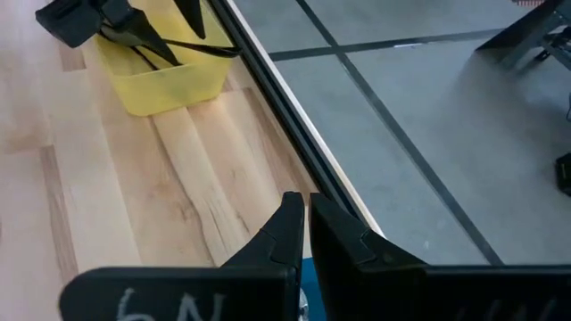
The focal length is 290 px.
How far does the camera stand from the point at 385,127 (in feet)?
5.261

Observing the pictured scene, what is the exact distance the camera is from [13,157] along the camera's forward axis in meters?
0.261

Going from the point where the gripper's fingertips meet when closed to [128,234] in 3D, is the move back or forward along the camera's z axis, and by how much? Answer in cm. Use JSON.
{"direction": "forward", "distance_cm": 14.2}

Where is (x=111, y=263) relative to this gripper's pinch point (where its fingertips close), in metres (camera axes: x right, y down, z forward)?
(-0.152, 0.068, 0.127)

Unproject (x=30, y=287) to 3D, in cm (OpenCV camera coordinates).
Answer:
(-18.9, 9.7, 21.5)

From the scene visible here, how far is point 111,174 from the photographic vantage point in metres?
0.275

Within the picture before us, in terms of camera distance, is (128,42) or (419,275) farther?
(128,42)

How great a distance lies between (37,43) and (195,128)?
0.214m

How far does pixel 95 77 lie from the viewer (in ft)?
1.078

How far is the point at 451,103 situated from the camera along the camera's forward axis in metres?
1.864

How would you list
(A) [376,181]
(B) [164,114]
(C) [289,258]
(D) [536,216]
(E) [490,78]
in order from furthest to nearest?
(E) [490,78] > (D) [536,216] > (A) [376,181] > (B) [164,114] > (C) [289,258]

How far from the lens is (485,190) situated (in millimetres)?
1540

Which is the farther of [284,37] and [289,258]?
[284,37]

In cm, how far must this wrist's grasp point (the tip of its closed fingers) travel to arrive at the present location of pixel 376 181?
136.1

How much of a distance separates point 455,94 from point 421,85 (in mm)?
254

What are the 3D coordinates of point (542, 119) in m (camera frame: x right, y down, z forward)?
(1.816, -0.267, 2.011)

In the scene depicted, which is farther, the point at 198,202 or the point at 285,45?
the point at 285,45

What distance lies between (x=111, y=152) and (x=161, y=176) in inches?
2.19

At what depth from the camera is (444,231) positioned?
52.66 inches

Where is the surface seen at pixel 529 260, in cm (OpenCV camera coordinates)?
(116.9, 48.9, 136.6)

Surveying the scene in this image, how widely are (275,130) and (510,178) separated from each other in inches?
72.13

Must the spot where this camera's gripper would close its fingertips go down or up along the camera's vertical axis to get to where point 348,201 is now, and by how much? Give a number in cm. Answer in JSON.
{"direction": "down", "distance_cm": 2.6}

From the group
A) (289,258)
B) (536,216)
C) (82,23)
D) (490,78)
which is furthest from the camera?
(490,78)

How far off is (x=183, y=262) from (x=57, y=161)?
0.153 metres

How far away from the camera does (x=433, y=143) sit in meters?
1.634

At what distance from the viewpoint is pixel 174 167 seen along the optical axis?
0.294 metres

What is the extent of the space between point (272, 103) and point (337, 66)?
1.547 meters
